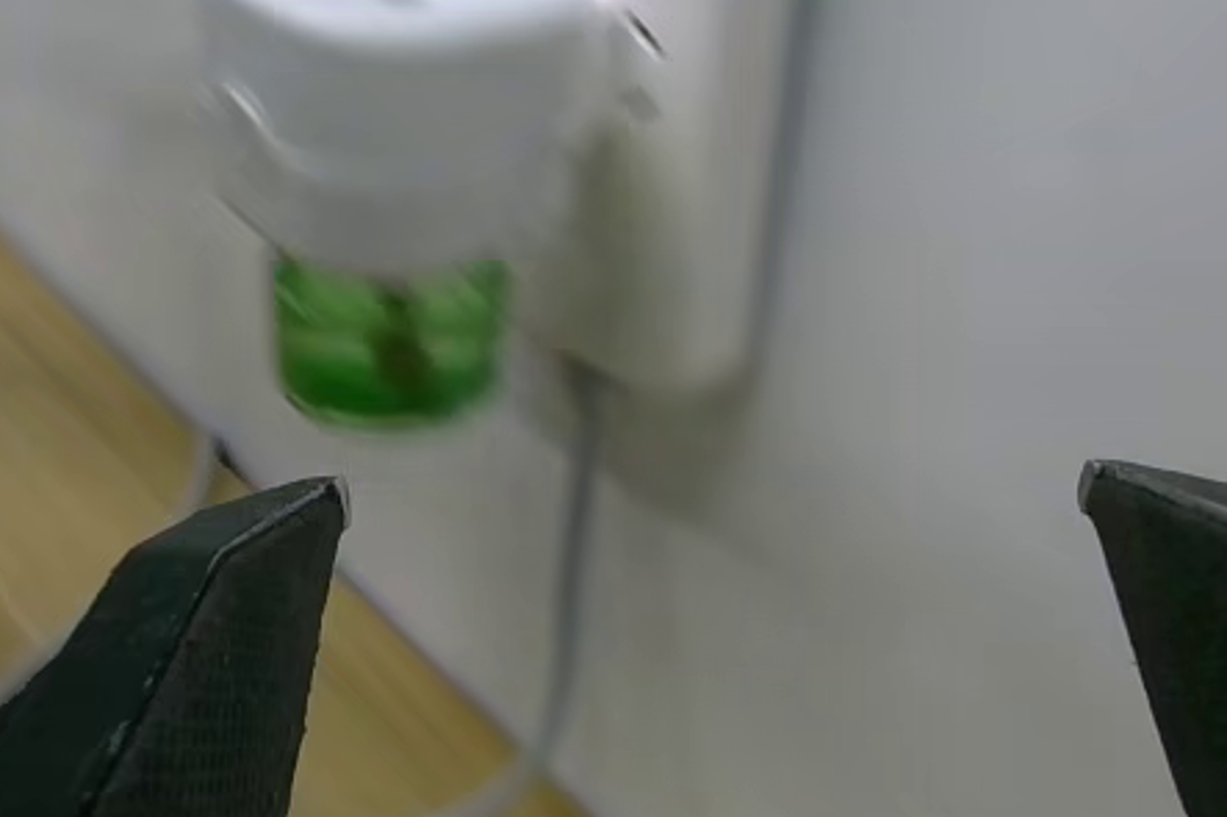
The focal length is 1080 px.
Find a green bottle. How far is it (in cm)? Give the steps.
Position in the image: (380, 353)
Opposite edges: (279, 342), (503, 347)
Apparent size = √((503 − 279)² + (347 − 342)²) = 224 px
Actual size ≈ 4.3 cm
Depth = focal length × actual size ÷ apparent size = 1080 × 4.3 ÷ 224 = 20.7 cm
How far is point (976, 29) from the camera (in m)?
0.183
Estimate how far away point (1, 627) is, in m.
0.369
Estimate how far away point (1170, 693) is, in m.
0.089
